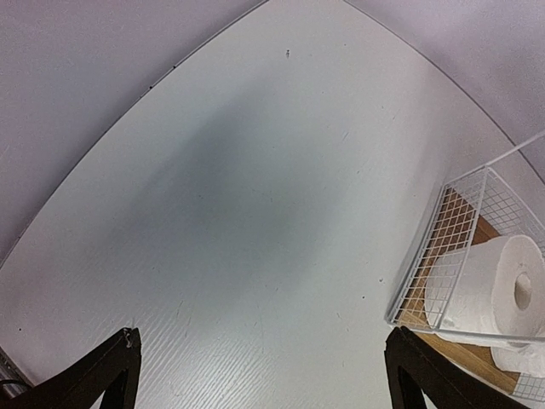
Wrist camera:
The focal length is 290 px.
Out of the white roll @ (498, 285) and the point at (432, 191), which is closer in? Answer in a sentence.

From the camera's viewpoint, the closer of the white roll @ (498, 285) and the point at (432, 191) is the white roll @ (498, 285).

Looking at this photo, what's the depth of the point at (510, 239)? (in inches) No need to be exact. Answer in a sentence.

The z-distance from the camera to the point at (510, 239) is 8 inches.

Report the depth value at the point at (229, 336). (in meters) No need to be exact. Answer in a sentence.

The point at (229, 336) sits 0.25 meters from the camera.

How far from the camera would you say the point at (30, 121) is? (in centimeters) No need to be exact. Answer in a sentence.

The distance from the camera to the point at (30, 121) is 19 centimeters.

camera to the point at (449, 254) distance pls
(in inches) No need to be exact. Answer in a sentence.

Looking through the camera, the point at (449, 254) is about 11 inches away.

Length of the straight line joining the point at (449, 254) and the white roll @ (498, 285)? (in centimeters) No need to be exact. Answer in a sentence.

A string stretched from the point at (449, 254) to the white roll @ (498, 285) would measure 9 centimeters.

